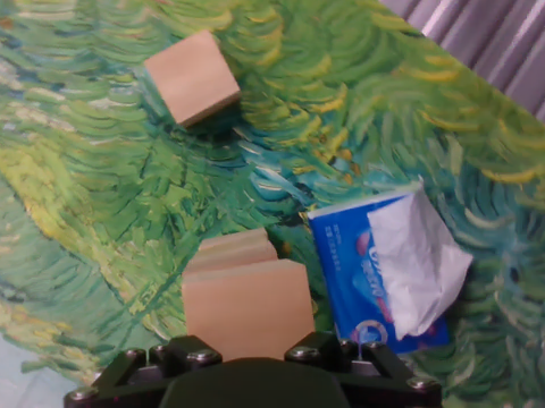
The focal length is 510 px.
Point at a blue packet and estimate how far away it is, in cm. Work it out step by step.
Position in the image: (338, 221)
Edges: (359, 202), (397, 353)
Size in pixels = sqrt((397 - 359)**2 + (353 - 202)**2) = 156 px
Actual size ~ 13.9 cm
Depth = focal length * actual size / size in pixels = 510 * 13.9 / 156 = 45.4 cm
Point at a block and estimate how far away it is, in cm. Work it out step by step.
Position in the image: (196, 85)
Edges: (175, 45), (211, 113)
Size in pixels = sqrt((211 - 175)**2 + (113 - 45)**2) = 77 px
Actual size ~ 6.3 cm
Depth = focal length * actual size / size in pixels = 510 * 6.3 / 77 = 41.7 cm
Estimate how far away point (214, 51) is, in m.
0.429
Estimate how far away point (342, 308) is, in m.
0.460
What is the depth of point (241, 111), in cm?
48.8
